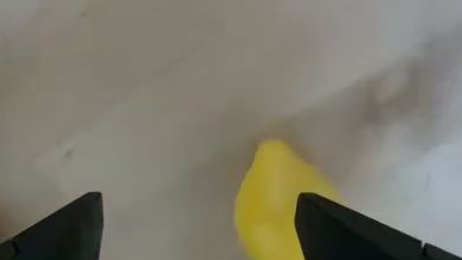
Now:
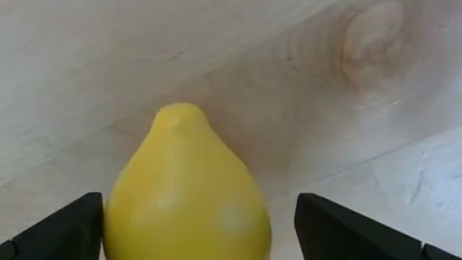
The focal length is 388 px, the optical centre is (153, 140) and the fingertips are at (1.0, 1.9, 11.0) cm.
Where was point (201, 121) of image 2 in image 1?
[286, 149]
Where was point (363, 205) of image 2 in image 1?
[391, 196]
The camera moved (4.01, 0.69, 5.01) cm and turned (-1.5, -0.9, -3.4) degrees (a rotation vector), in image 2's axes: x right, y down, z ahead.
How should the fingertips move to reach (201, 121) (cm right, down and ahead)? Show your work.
In image 1: (286, 149)
Lens distortion: small
With the camera's turn undone = (286, 149) rotated by (1.5, 0.9, 3.4) degrees = (292, 147)
Parallax in x = 292 - 201 = 91 px
Pixels from centre = 292 - 153 = 139 px
Depth = (focal length × move right - pixels from centre × move ahead) / parallax = (388 × 4.01 - 139 × 5.01) / 91 = (1555.88 - 696.39) / 91 = 859.49 / 91 = 9.4 cm
Right of the camera = (x - centre x) × depth / focal length = (201 - 153) × 9.4 / 388 = 1.2 cm
Down from the camera = (y - centre y) × depth / focal length = (121 - 140) × 9.4 / 388 = -0.5 cm
Offset = (right, down, depth) - fingertips = (1.2, -0.5, 9.4) - (1.0, 1.9, 11.0) = (0.2, -2.4, -1.6) cm
Between the fingers? no
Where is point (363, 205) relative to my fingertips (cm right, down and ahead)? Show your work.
In image 1: (391, 196)
Lens distortion: small
With the camera's turn undone = (391, 196) rotated by (1.5, 0.9, 3.4) degrees = (395, 200)
Parallax in x = 395 - 363 = 32 px
Pixels from centre = 395 - 153 = 242 px
Depth = (focal length × move right - pixels from centre × move ahead) / parallax = (388 × 4.01 - 242 × 5.01) / 32 = (1555.88 - 1212.42) / 32 = 343.46 / 32 = 10.7 cm
Right of the camera = (x - centre x) × depth / focal length = (363 - 153) × 10.7 / 388 = 5.8 cm
Down from the camera = (y - centre y) × depth / focal length = (205 - 140) × 10.7 / 388 = 1.8 cm
Offset = (right, down, depth) - fingertips = (5.8, 1.8, 10.7) - (1.0, 1.9, 11.0) = (4.8, -0.1, -0.3) cm
Between the fingers? maybe
